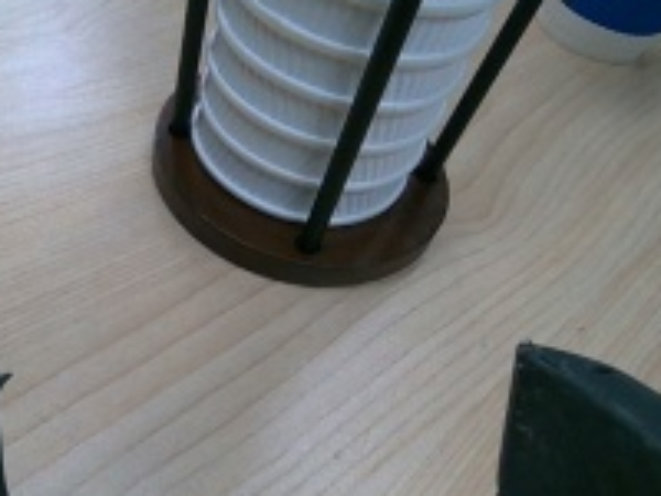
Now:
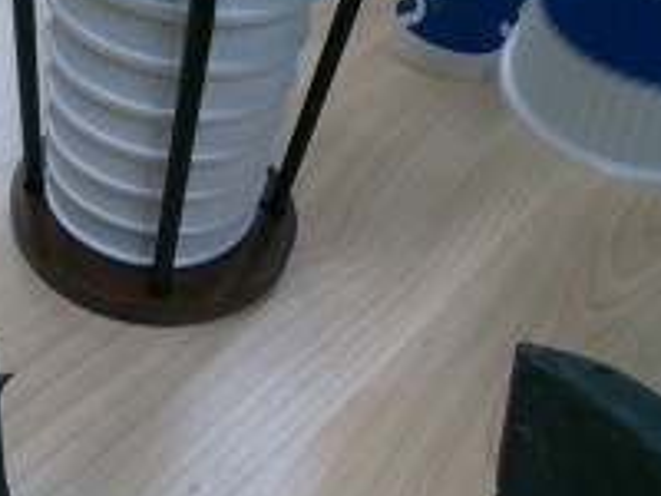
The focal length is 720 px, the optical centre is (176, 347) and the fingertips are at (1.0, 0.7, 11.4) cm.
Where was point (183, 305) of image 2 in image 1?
[329, 266]
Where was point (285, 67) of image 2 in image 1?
[487, 15]
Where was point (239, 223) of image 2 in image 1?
[394, 186]
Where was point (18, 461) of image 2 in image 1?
[151, 411]
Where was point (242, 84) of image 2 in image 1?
[443, 28]
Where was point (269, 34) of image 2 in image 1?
out of view
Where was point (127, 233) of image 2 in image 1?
[283, 183]
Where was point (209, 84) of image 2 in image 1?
[410, 24]
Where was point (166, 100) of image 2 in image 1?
[359, 39]
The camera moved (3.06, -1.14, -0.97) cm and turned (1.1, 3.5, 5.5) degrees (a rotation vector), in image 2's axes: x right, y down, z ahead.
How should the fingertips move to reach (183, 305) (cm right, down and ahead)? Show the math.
In image 1: (329, 266)
Lens distortion: small
Without the rotation = (329, 266) rotated by (-1.1, -3.5, -5.5) degrees = (276, 269)
Parallax in x = 276 - 183 = 93 px
Pixels from centre = 276 - 176 = 100 px
Depth = (focal length * move right - pixels from centre * move ahead) / parallax = (720 * 3.06 - 100 * (-0.97)) / 93 = (2203.2 - (-97)) / 93 = 2300.2 / 93 = 24.7 cm
Right of the camera = (x - centre x) * depth / focal length = (183 - 176) * 24.7 / 720 = 0.2 cm
Down from the camera = (y - centre y) * depth / focal length = (305 - 347) * 24.7 / 720 = -1.4 cm
Offset = (right, down, depth) - fingertips = (0.2, -1.4, 24.7) - (1.0, 0.7, 11.4) = (-0.8, -2.1, 13.3) cm
Between the fingers? no
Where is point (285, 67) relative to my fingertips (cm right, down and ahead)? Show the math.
In image 1: (487, 15)
Lens distortion: small
Without the rotation = (487, 15) rotated by (-1.1, -3.5, -5.5) degrees = (402, 14)
Parallax in x = 402 - 285 = 117 px
Pixels from centre = 402 - 176 = 226 px
Depth = (focal length * move right - pixels from centre * move ahead) / parallax = (720 * 3.06 - 226 * (-0.97)) / 117 = (2203.2 - (-219.22)) / 117 = 2422.42 / 117 = 20.7 cm
Right of the camera = (x - centre x) * depth / focal length = (285 - 176) * 20.7 / 720 = 3.1 cm
Down from the camera = (y - centre y) * depth / focal length = (67 - 347) * 20.7 / 720 = -8.1 cm
Offset = (right, down, depth) - fingertips = (3.1, -8.1, 20.7) - (1.0, 0.7, 11.4) = (2.1, -8.8, 9.3) cm
Between the fingers? no
